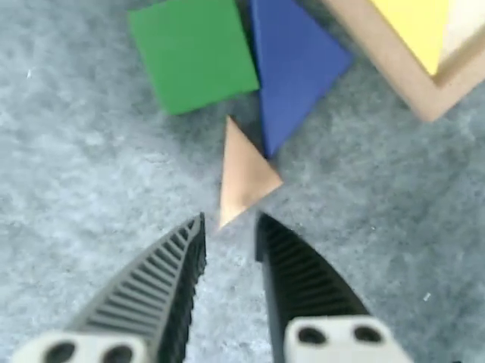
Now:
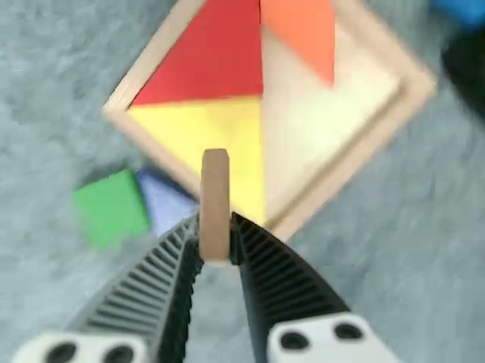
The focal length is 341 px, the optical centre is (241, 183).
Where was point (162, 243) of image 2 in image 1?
on the gripper
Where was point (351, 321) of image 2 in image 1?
on the gripper
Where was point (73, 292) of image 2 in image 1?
[123, 185]
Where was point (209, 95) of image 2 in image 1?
out of view
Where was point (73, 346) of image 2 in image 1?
on the gripper
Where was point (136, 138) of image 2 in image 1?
out of view
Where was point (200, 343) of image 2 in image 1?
hidden
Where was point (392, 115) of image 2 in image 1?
out of view
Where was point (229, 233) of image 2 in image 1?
moved
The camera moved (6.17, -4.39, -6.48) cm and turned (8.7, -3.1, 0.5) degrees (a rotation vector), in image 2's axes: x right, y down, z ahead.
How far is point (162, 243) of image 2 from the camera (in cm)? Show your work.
Match in image 1: it moves with the camera, so can't triangulate
Depth by eye ≈ 11.0 cm
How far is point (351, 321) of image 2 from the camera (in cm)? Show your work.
Match in image 1: it moves with the camera, so can't triangulate
Depth by eye ≈ 7.6 cm
